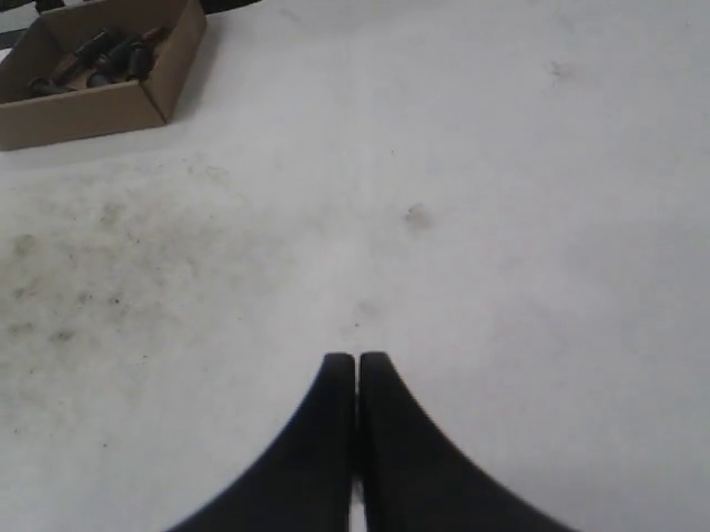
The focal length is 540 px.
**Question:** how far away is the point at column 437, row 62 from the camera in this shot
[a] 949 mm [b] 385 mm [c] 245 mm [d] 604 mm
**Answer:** [b] 385 mm

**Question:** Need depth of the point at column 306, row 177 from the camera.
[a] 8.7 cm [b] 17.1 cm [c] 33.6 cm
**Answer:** [c] 33.6 cm

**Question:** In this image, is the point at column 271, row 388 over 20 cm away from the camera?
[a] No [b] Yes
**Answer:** [b] Yes

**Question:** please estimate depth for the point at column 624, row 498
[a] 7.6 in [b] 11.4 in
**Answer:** [a] 7.6 in

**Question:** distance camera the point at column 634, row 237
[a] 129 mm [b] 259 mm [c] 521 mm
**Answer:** [b] 259 mm

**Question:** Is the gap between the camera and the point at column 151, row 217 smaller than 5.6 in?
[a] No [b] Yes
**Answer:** [a] No

